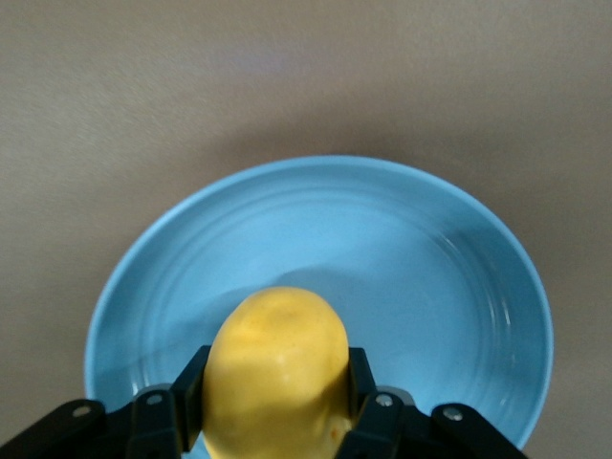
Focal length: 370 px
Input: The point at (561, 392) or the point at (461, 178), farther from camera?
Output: The point at (561, 392)
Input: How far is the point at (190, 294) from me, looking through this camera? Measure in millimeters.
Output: Roughly 165 millimetres
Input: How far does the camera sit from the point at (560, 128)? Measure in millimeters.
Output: Roughly 165 millimetres
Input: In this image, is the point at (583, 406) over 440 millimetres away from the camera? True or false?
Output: False
